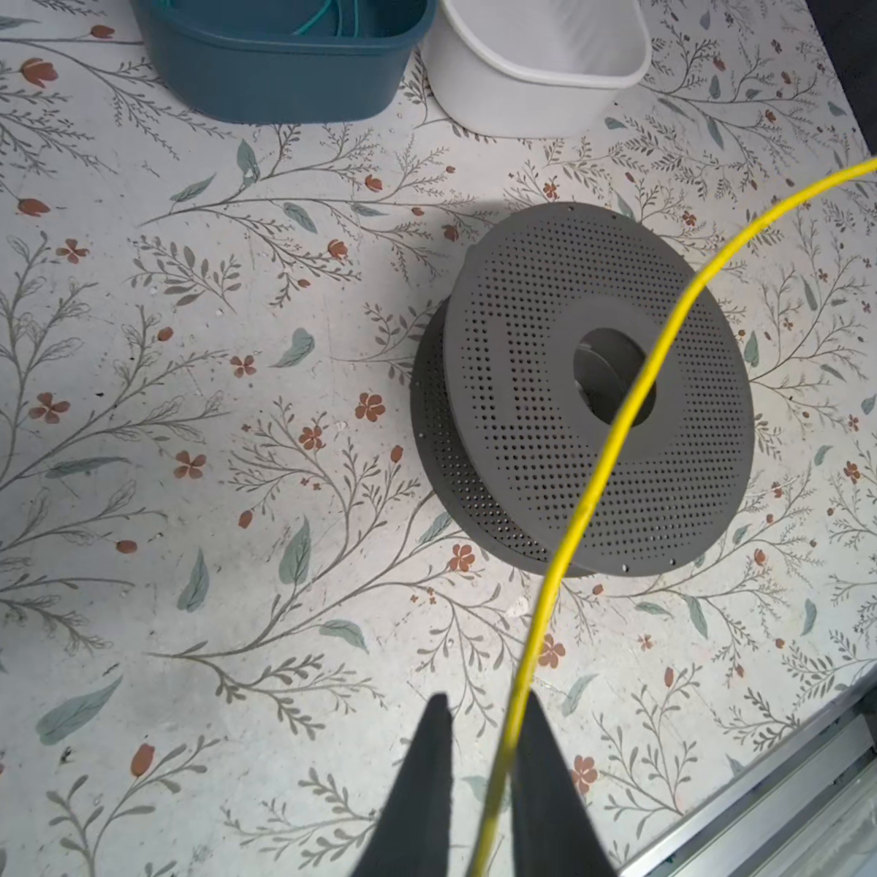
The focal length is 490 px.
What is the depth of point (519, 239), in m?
0.265
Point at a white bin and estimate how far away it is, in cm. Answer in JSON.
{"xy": [569, 56], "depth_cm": 40.8}
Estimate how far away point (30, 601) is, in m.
0.207
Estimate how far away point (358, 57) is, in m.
0.264
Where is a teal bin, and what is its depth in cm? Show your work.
Location: (233, 62)
Opposite edges: (152, 61), (407, 61)
Size in the image = 407 − 152 = 255 px
Real size ≈ 13.2 cm
Distance from the camera = focal length × real size / size in the image = 490 × 13.2 / 255 = 25.4 cm
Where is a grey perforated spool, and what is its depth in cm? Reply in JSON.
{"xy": [569, 281], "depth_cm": 27.3}
